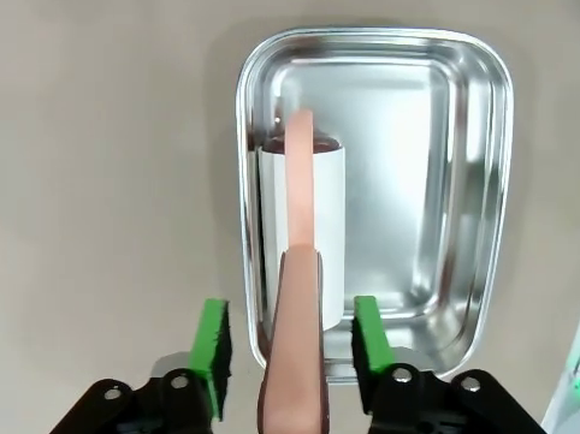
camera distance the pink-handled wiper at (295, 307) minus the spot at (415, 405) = 6.3 centimeters
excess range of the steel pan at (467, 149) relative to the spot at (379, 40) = 5.0 centimeters
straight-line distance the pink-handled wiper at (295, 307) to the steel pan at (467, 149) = 13.8 centimeters
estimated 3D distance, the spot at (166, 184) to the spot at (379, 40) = 15.2 centimeters
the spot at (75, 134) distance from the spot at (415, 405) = 24.6 centimeters
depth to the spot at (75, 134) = 25.0 centimeters
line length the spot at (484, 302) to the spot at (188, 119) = 19.4 centimeters
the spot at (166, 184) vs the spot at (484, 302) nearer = the spot at (484, 302)
